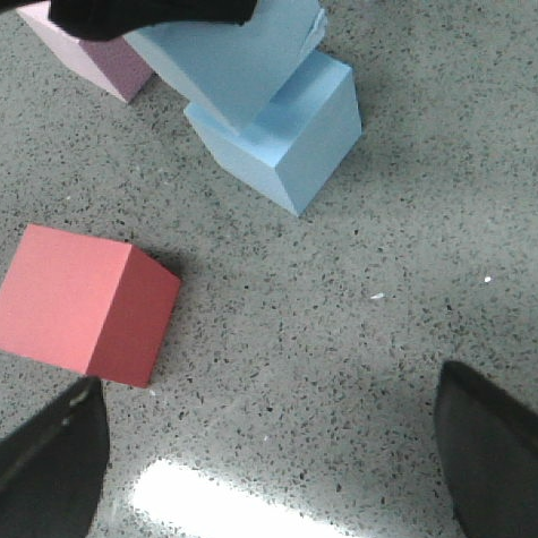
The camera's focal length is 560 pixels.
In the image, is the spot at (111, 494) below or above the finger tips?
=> below
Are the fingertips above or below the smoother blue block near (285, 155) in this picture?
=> below
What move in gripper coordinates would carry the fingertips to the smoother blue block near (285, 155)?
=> right: 0.5 centimeters, then up: 2.5 centimeters, then forward: 15.9 centimeters
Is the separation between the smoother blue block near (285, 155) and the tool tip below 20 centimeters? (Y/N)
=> Y
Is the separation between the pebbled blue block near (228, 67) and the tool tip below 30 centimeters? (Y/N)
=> Y
